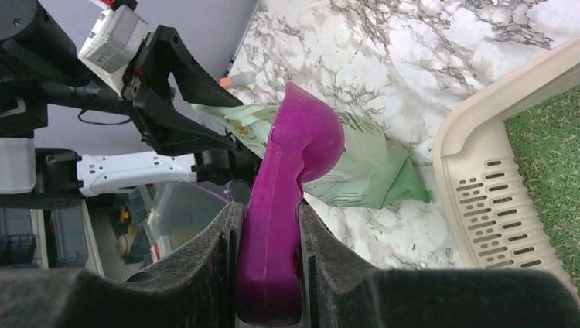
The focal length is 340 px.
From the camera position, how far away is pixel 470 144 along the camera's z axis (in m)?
0.337

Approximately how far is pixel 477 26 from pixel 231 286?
1.520ft

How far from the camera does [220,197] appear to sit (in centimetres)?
82.4

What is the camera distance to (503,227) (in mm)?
319

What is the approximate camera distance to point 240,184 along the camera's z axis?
747mm

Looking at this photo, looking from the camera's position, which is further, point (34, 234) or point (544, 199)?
point (34, 234)

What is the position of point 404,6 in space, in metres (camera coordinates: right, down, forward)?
(0.169, -0.233, 0.500)

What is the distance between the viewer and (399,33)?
50.3 cm

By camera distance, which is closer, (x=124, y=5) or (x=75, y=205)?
(x=124, y=5)

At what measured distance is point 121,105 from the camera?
0.326m

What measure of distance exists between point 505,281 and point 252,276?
0.285 ft

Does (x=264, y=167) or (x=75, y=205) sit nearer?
(x=264, y=167)

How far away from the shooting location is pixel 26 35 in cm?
26.6

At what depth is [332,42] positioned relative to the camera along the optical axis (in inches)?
23.33

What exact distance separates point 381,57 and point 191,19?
459 mm

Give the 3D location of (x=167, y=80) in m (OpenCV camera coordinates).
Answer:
(-0.131, -0.089, 0.356)

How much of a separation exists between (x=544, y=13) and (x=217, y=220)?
445mm
